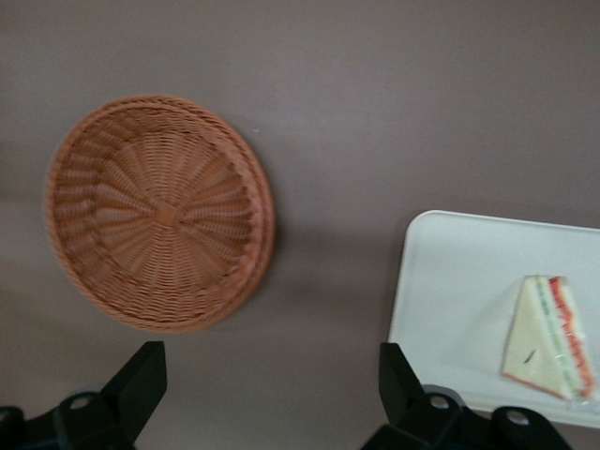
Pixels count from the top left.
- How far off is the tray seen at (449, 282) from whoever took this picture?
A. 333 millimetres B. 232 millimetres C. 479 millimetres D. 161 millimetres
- C
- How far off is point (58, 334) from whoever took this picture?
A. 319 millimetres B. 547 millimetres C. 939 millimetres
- B
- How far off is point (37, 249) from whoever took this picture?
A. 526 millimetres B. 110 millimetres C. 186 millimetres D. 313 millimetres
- A
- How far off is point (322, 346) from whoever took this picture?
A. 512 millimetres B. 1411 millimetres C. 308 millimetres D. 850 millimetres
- A
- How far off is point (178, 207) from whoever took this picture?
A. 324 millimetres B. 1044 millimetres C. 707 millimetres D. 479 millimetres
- D
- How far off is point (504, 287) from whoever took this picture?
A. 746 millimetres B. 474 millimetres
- B
